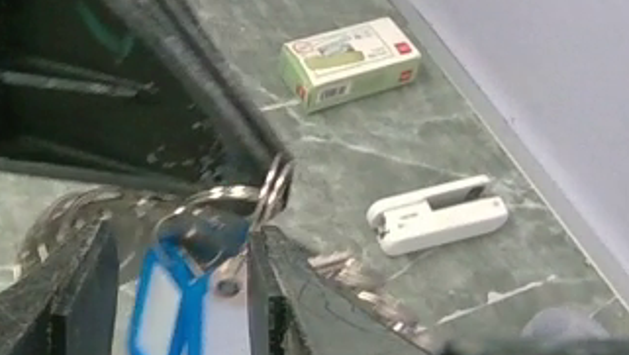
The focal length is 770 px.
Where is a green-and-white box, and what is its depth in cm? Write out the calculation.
Pixel: (330, 69)
Endpoints: (285, 81), (412, 45)
Apparent span = √((412 − 285)² + (81 − 45)²) = 132 px
Physical span ≈ 11.7 cm
Distance from the camera = focal length × physical span / apparent span = 770 × 11.7 / 132 = 68.2 cm
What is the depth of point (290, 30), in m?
0.730
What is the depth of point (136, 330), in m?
0.204
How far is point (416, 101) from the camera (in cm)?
68.7
